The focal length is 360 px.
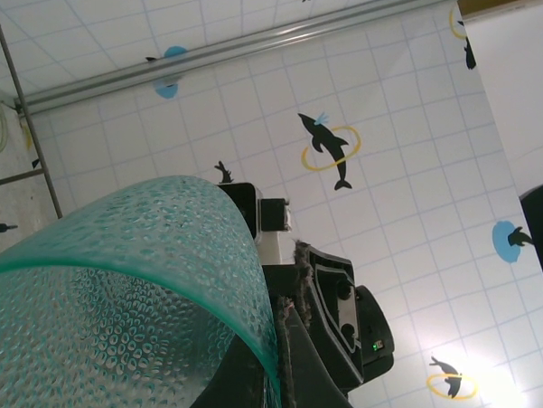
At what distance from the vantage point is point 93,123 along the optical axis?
2.322ft

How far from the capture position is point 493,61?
1.06 meters

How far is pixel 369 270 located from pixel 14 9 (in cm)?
74.1

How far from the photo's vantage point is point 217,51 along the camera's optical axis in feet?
2.34

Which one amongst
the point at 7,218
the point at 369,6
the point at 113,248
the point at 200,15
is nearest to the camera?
the point at 113,248

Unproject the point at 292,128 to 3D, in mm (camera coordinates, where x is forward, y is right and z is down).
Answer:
(748, 44, -158)

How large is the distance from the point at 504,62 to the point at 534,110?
0.17 meters

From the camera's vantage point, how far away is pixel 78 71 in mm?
648

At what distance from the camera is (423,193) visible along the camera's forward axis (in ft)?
2.53

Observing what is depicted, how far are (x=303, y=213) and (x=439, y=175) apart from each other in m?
0.31

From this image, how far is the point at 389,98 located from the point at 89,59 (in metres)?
0.60

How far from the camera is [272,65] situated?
74.8cm

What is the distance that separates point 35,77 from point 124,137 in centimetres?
17.9

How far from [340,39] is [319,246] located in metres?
0.45

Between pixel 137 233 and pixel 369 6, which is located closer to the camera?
pixel 137 233

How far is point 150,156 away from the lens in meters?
0.72

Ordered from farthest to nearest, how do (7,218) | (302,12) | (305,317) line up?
(302,12) → (7,218) → (305,317)

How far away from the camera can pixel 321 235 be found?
2.446ft

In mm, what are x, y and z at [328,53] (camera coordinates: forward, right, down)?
(760, 122, -321)

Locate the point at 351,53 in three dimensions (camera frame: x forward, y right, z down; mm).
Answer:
(765, 171, -323)

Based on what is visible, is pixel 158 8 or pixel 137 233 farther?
pixel 158 8

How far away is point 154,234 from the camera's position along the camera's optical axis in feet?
0.28
